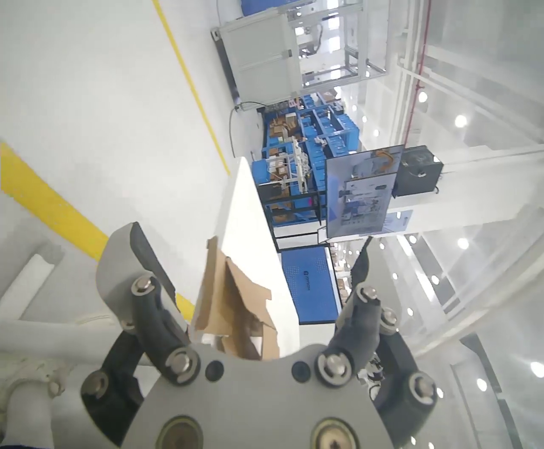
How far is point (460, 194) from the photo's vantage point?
10.566ft

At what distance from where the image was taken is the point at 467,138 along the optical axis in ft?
12.140

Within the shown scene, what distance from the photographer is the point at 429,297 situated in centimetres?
485.9

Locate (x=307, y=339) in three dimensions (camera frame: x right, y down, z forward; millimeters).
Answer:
(764, 1800, 3251)

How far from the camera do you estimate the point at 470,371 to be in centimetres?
398.2

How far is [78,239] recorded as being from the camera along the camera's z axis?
0.630 meters

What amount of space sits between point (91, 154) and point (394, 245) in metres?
6.836

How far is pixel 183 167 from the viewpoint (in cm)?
134.9

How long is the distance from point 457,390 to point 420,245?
11.311ft

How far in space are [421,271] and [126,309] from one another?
22.168 ft

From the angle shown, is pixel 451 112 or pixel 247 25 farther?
pixel 451 112

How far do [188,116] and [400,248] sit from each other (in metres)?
6.284

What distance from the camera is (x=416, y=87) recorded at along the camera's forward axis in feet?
14.440

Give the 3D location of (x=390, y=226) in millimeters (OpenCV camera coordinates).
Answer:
(2478, -35, 3785)

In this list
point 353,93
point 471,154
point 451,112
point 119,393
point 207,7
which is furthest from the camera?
point 353,93

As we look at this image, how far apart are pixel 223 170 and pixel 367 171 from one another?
1.651m

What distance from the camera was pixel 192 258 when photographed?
129.4cm

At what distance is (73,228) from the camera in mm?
619

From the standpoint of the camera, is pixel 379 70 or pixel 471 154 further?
pixel 471 154

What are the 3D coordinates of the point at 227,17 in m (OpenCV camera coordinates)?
(-0.462, -3.011, 2.719)

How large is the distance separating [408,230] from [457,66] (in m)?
3.289

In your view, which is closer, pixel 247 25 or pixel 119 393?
pixel 119 393

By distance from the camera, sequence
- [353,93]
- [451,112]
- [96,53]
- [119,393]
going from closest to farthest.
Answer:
[119,393], [96,53], [451,112], [353,93]
